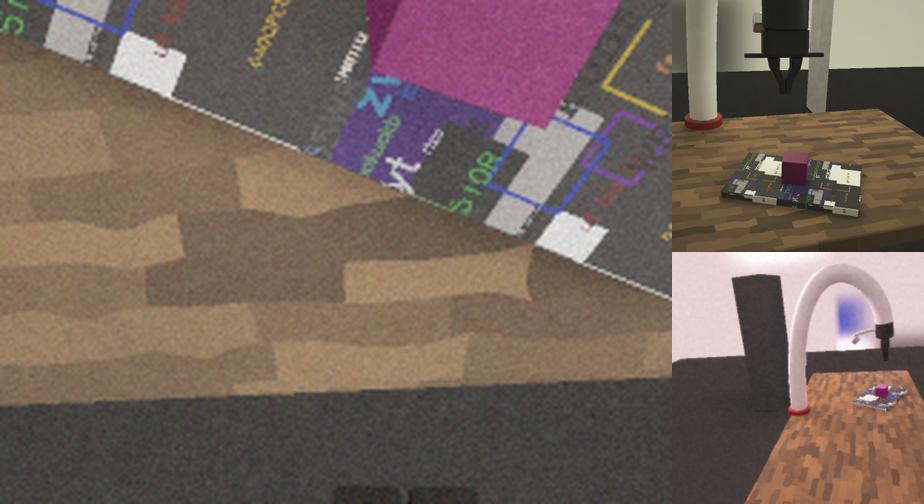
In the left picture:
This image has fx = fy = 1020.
### How far off is the spot at (115, 205) from whoever took this picture?
It's 306 millimetres away.

### What distance is the spot at (164, 122) from the camera at?
Roughly 290 millimetres from the viewpoint.

### Pick the nearer of the spot at (32, 433) and the spot at (450, 50).
The spot at (450, 50).

